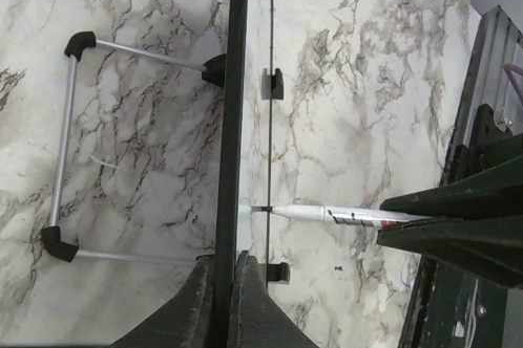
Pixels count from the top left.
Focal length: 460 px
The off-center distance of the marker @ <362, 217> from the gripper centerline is 71 mm to the right.
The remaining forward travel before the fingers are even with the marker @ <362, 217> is 77 mm.
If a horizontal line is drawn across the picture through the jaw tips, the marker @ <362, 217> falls above it.
